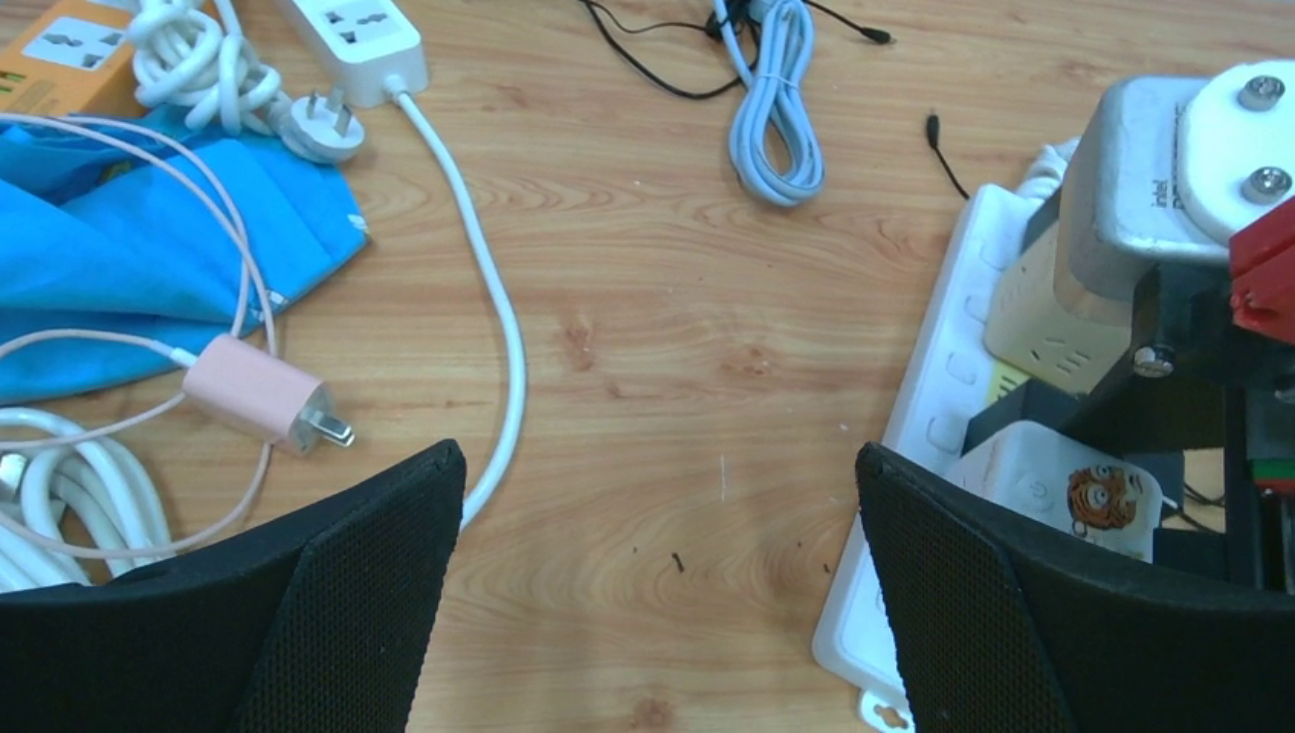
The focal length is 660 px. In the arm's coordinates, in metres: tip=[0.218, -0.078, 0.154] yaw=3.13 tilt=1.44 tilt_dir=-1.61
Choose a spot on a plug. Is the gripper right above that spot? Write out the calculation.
Plug: pixel (245, 385)
Spot straight below the gripper: (597, 603)
Error right in the picture ≈ -0.141 m
Error up in the picture ≈ 0.060 m
Picture right, in the arm's axes = (cos(yaw), sin(yaw)) = (cos(3.13), sin(3.13)) = (-1.000, 0.012)
Picture up, in the arm's axes = (-sin(yaw), cos(yaw)) = (-0.012, -1.000)
Move = error right × picture right + error up × picture up = -0.141 × (-1.000, 0.012) + 0.060 × (-0.012, -1.000) = (0.140, -0.062) m
Target = tip + move = (0.218, -0.078) + (0.140, -0.062) = (0.358, -0.140) m
Length of the move = √(0.140² + (-0.062)²) = 0.153 m
Lined up (within 0.02 m)? 0.153 ≥ 0.02, so no
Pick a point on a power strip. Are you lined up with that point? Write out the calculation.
Power strip: pixel (64, 64)
Spot straight below the gripper: (597, 603)
Error right in the picture ≈ -0.278 m
Error up in the picture ≈ 0.225 m
Picture right, in the arm's axes = (cos(yaw), sin(yaw)) = (cos(3.13), sin(3.13)) = (-1.000, 0.012)
Picture up, in the arm's axes = (-sin(yaw), cos(yaw)) = (-0.012, -1.000)
Move = error right × picture right + error up × picture up = -0.278 × (-1.000, 0.012) + 0.225 × (-0.012, -1.000) = (0.275, -0.228) m
Target = tip + move = (0.218, -0.078) + (0.275, -0.228) = (0.493, -0.306) m
Length of the move = √(0.275² + (-0.228)²) = 0.357 m
Lined up (within 0.02 m)? 0.357 ≥ 0.02, so no
